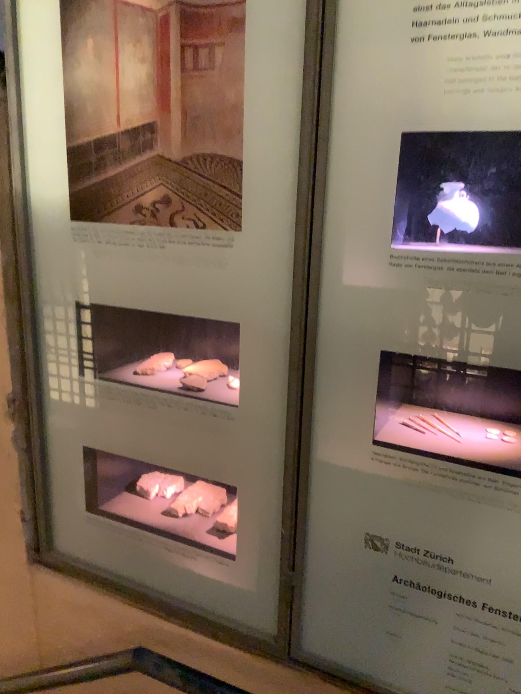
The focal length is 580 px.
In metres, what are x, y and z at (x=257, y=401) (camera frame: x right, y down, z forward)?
(0.00, 0.10, 0.98)

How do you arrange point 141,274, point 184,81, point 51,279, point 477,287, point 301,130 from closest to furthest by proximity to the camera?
point 477,287 < point 301,130 < point 184,81 < point 141,274 < point 51,279

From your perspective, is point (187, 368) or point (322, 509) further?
point (187, 368)

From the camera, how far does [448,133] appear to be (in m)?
0.75

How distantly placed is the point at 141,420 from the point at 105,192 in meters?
0.43

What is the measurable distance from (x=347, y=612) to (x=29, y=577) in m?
0.76

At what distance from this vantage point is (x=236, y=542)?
1.07 metres

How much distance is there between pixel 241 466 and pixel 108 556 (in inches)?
16.8

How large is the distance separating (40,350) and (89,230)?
288 millimetres

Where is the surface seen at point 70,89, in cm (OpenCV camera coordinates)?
(-33, -44, 102)

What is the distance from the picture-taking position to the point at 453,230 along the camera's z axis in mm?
894

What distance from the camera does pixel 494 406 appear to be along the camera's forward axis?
3.33ft

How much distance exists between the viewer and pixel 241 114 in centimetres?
89

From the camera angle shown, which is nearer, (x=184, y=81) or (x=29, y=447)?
(x=184, y=81)

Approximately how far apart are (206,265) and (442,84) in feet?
1.46

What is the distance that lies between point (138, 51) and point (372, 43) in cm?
40

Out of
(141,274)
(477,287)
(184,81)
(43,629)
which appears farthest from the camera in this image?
(43,629)

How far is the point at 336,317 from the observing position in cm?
88

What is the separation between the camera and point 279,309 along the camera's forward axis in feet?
3.05

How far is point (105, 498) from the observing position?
1.27 metres

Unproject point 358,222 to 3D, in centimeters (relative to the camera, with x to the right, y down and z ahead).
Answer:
(14, -17, 83)

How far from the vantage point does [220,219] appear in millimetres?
942

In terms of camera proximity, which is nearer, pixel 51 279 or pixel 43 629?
pixel 51 279
